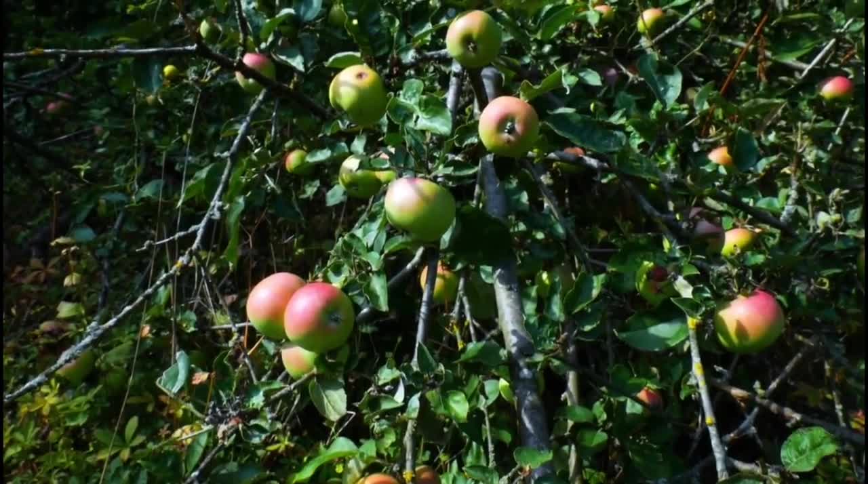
- Distance of the unripe apple @ <319, 317> from the lens?
- 104 centimetres
- Can you estimate how wide the apple @ <749, 323> actually is?
- 7 centimetres
- real length of the green leaf @ <586, 132>?
- 8 centimetres
- Do you know how wide the green apple @ <359, 95> is?
- 6 centimetres
- What width must the gripper clear to close on the yellow-green apple @ <419, 208>?
- 7 centimetres
- Straight-line distance, the yellow-green apple @ <419, 208> to the green leaf @ <586, 132>?
- 20 centimetres
